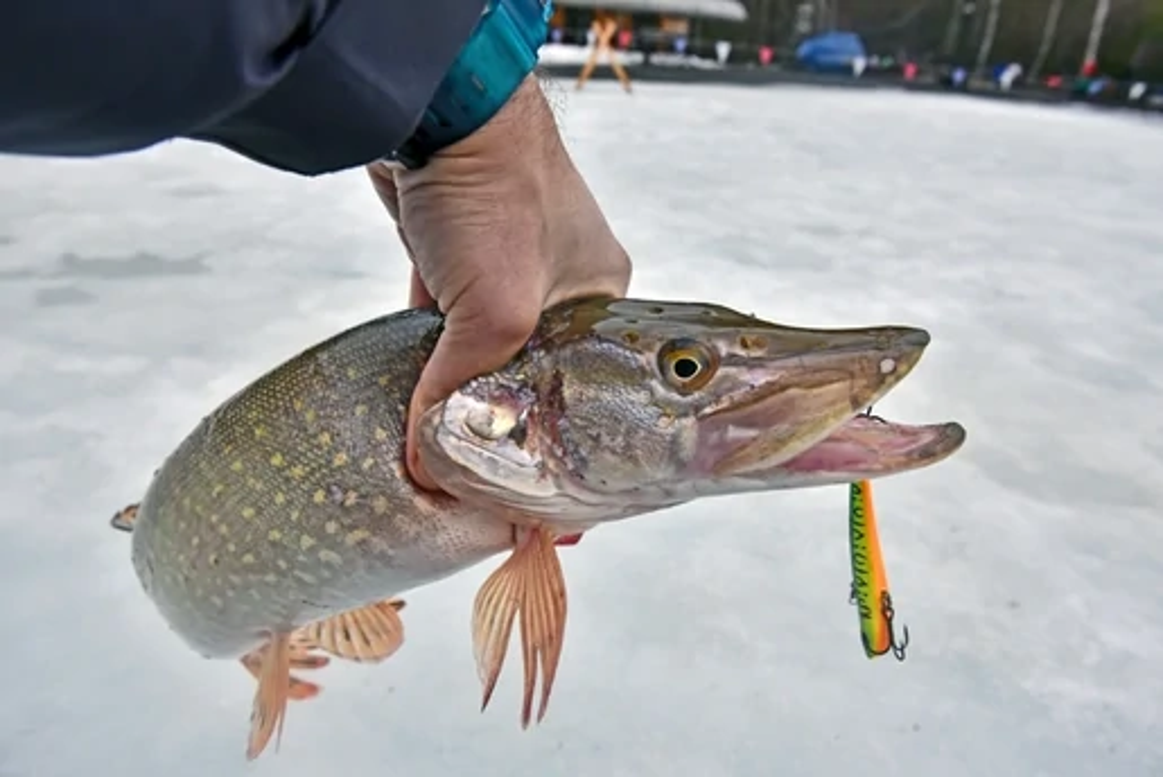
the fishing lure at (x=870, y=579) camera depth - 0.61 m
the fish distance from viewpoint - 0.55 m
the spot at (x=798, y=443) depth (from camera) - 0.51 m
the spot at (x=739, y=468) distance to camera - 0.52 m
